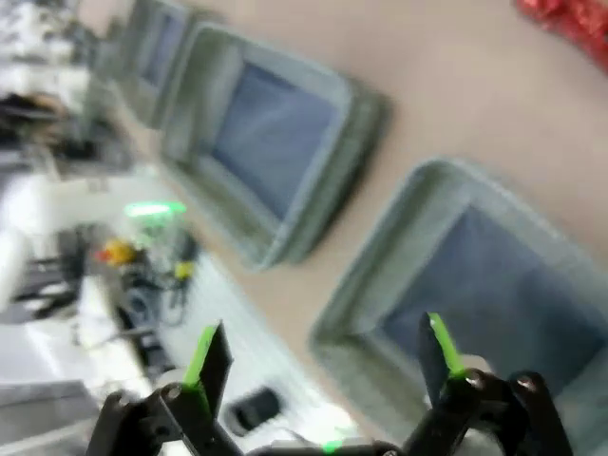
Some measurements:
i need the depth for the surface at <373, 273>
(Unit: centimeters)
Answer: 33.3
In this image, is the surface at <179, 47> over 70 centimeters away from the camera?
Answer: Nope
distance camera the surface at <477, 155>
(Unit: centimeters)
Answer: 29.0
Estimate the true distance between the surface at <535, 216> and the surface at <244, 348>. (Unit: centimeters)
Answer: 65.1
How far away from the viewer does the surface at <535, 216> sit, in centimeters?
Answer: 19.6
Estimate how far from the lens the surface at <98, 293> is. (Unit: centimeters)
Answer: 90.8
